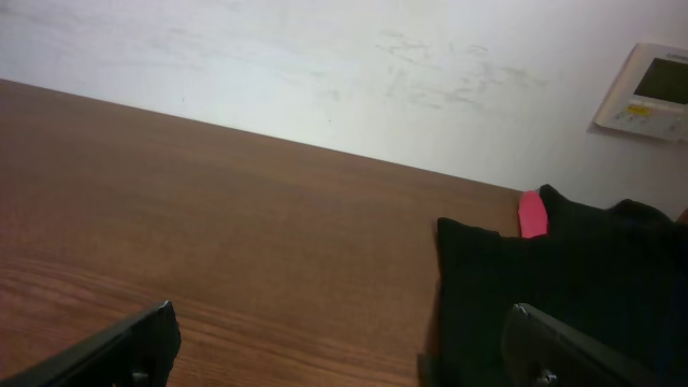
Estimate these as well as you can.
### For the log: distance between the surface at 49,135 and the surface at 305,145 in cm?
Roughly 38.0 cm

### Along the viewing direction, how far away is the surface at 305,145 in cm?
Roughly 63.2 cm

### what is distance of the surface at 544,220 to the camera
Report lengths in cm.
Roughly 50.5 cm

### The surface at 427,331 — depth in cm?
Roughly 31.6 cm

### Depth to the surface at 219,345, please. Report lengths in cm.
Roughly 26.8 cm

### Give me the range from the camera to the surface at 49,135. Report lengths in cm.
Roughly 49.6 cm

